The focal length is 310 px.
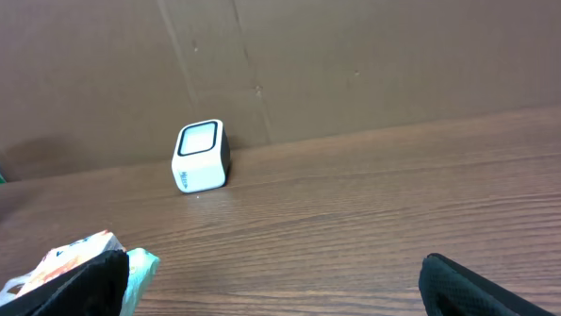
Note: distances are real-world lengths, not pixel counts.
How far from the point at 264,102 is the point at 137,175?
0.329m

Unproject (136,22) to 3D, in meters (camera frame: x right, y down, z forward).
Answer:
(-0.281, -0.265, 0.586)

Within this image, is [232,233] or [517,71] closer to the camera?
[232,233]

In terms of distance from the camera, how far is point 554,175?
1.218 ft

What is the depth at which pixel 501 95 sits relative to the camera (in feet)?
1.762

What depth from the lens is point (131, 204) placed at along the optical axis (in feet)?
1.833

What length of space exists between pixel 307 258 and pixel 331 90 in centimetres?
34.7

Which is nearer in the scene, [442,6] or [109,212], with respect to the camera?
[442,6]

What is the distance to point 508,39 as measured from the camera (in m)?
0.495

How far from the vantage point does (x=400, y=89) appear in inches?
22.09

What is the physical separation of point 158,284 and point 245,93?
387mm

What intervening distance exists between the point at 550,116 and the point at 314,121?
15.22 inches

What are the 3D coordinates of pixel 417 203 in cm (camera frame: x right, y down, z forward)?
(17.1, 5.7, 38.4)

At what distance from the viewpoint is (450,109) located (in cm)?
56.4

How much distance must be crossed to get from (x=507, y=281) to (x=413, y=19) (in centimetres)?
41.2

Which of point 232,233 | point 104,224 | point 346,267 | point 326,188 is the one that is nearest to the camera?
point 346,267

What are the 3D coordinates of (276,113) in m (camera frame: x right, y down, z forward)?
(-0.008, -0.090, 0.624)

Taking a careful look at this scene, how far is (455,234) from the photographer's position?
326mm

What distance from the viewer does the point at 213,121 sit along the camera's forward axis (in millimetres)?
583

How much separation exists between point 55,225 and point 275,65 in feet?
1.648

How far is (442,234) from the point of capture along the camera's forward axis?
1.083ft

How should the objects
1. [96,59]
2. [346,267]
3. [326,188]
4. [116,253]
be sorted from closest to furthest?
[116,253] < [346,267] < [326,188] < [96,59]

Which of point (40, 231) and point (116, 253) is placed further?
point (40, 231)
